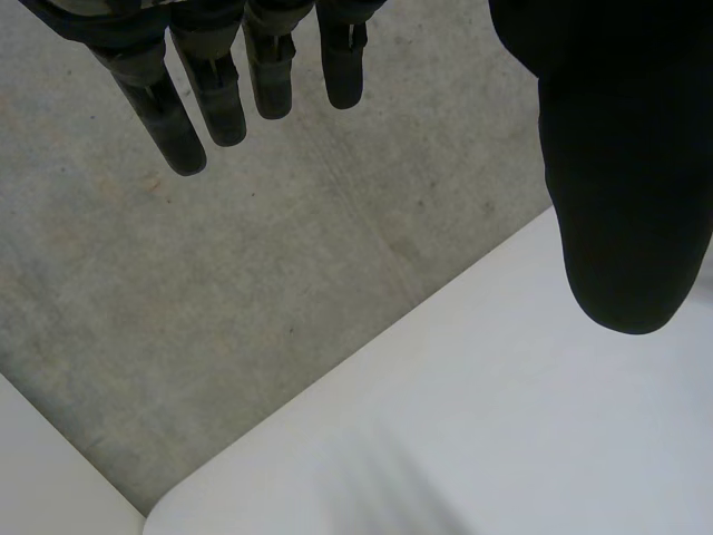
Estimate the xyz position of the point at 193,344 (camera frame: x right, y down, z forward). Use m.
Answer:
(-0.260, 0.117, 0.690)

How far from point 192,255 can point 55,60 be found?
31.3cm

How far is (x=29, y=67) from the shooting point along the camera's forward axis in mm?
575

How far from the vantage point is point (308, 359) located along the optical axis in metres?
0.75

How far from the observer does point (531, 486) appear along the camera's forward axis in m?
0.40

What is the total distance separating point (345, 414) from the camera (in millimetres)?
638

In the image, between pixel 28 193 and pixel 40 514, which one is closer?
pixel 40 514

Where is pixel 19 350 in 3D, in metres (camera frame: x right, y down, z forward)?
(-0.481, 0.113, 0.616)

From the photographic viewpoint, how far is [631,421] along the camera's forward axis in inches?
15.82

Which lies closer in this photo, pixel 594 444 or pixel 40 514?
pixel 594 444

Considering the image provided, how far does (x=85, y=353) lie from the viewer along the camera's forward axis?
0.64 meters

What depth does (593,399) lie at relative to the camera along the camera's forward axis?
44.5 cm

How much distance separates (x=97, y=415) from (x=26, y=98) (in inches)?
18.09

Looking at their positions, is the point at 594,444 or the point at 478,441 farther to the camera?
the point at 478,441

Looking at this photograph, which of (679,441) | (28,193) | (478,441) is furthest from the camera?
(28,193)

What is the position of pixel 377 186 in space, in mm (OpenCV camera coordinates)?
(33, -144, 745)

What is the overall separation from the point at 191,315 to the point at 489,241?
54.4 centimetres

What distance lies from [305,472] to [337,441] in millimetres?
56

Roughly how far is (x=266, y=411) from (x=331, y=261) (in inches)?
10.90

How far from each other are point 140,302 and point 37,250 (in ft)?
0.50

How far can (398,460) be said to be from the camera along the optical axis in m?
0.52

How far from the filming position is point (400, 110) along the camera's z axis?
0.74m

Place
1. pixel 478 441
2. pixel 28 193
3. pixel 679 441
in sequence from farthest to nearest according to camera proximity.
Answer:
pixel 28 193 → pixel 478 441 → pixel 679 441
